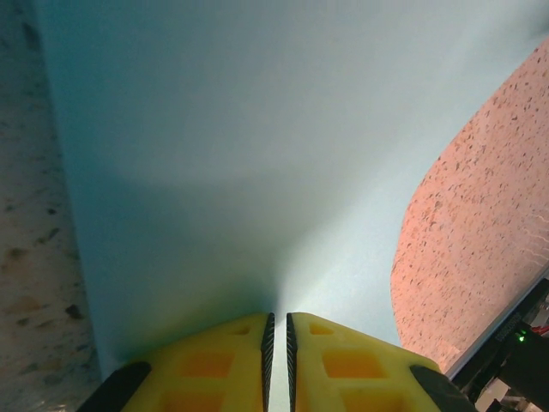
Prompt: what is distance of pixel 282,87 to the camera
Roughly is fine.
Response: 6 centimetres.

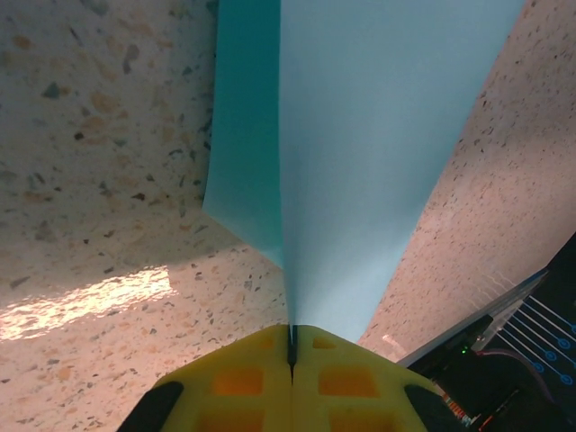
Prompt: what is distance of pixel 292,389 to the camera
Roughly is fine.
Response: 6 centimetres.

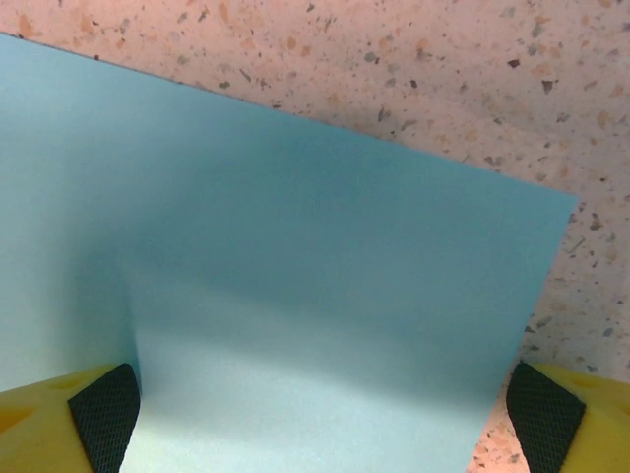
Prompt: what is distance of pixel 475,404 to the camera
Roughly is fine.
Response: 9 centimetres.

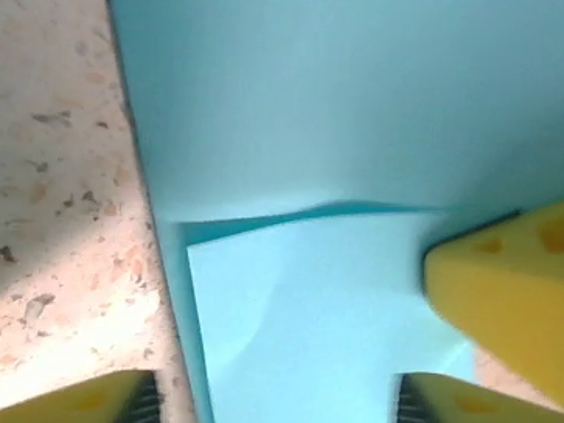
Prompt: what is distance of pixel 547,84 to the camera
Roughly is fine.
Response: 12 centimetres.

